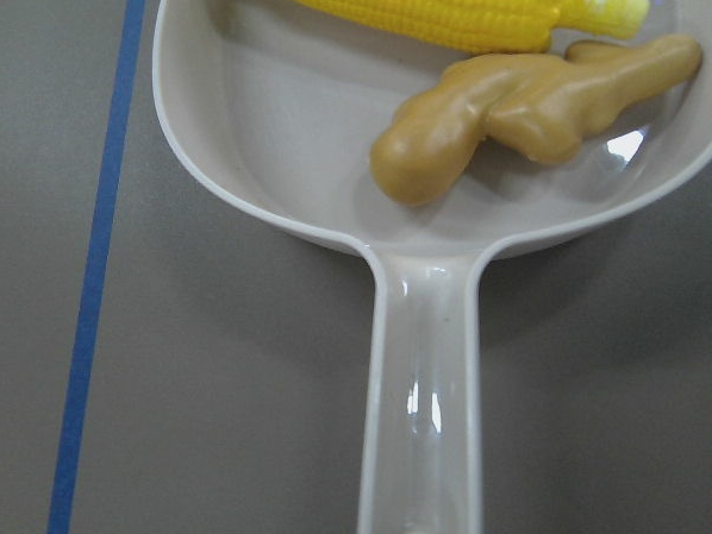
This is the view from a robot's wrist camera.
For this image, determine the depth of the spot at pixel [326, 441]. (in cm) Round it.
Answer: 22cm
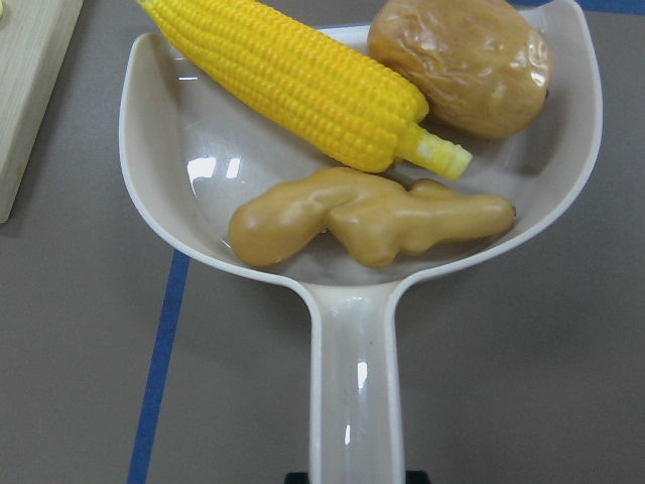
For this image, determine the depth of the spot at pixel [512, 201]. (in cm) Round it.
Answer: 22cm
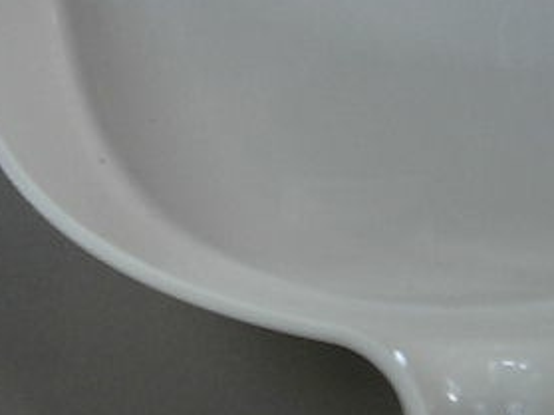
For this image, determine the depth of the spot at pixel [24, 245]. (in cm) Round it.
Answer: 23cm
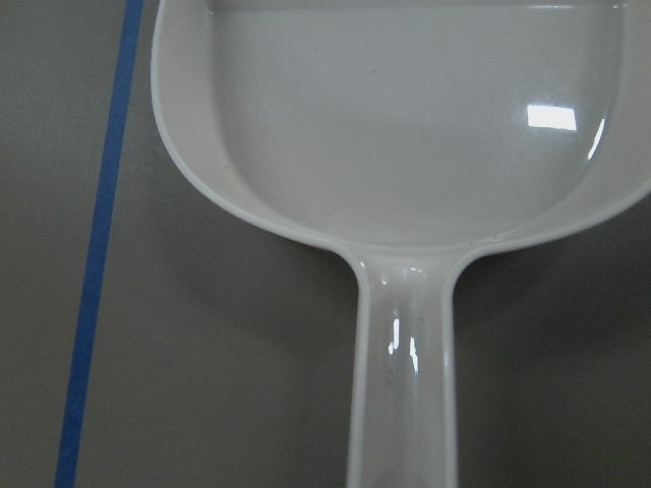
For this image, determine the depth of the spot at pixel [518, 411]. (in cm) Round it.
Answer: 20cm
